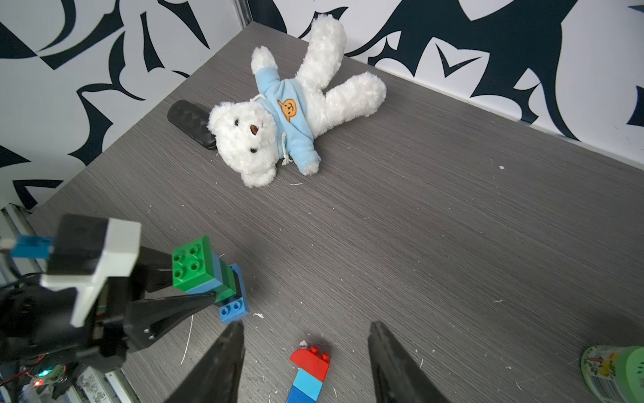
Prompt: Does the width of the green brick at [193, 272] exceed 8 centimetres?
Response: No

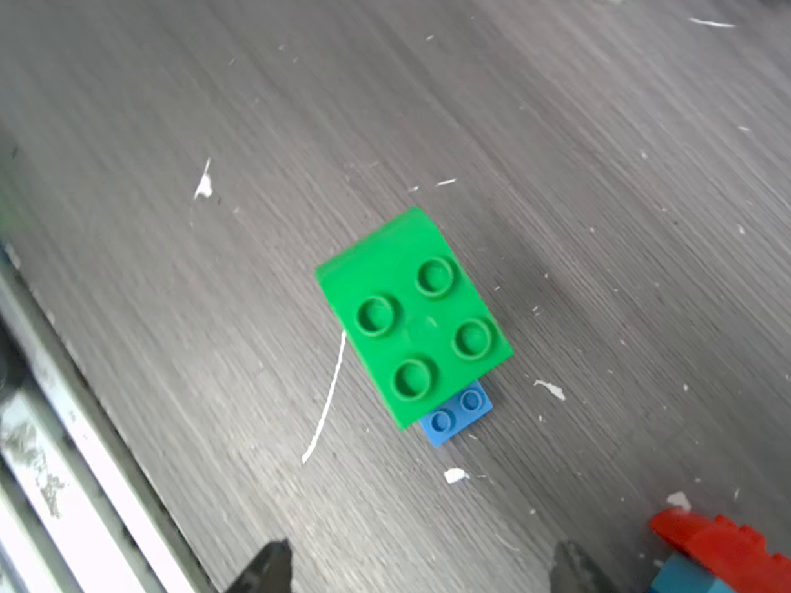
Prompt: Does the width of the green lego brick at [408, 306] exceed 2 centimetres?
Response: Yes

